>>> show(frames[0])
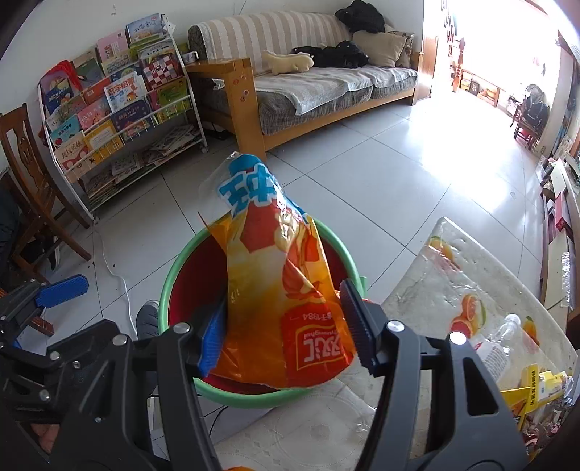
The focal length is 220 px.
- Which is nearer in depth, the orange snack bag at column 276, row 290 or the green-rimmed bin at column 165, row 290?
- The orange snack bag is closer to the camera.
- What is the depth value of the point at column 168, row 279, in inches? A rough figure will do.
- About 10in from the camera.
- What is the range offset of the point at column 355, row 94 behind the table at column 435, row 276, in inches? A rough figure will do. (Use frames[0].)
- Estimated 33in.
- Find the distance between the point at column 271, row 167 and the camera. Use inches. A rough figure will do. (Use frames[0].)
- The camera is 45in from the point at column 271, row 167.
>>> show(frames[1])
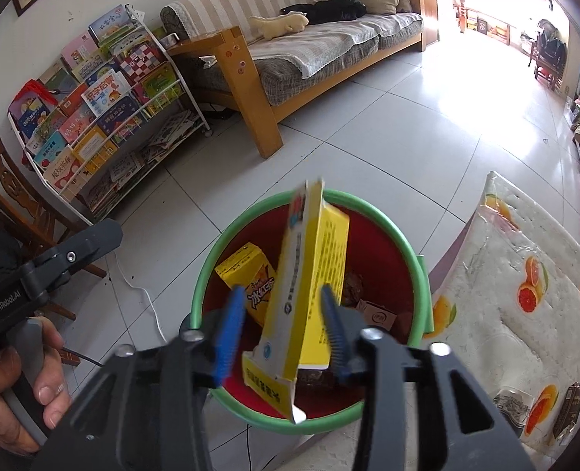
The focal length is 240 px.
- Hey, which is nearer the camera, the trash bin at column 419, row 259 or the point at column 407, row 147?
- Going with the trash bin at column 419, row 259.
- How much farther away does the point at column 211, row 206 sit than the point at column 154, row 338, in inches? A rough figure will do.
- The point at column 211, row 206 sits 9in further back.
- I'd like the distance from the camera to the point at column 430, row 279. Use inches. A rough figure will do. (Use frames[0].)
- 10in from the camera.
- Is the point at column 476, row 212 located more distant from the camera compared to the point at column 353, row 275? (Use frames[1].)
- no
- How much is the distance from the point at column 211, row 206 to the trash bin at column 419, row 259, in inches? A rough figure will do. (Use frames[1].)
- About 35in, straight-line.
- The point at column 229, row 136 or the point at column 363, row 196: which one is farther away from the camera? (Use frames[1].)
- The point at column 229, row 136 is further.
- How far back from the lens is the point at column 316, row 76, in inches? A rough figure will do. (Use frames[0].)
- 42in, roughly.
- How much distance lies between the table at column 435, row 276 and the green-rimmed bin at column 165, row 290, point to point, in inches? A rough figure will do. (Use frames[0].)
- That's roughly 14in.
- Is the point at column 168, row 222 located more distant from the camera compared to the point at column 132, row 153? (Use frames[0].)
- no
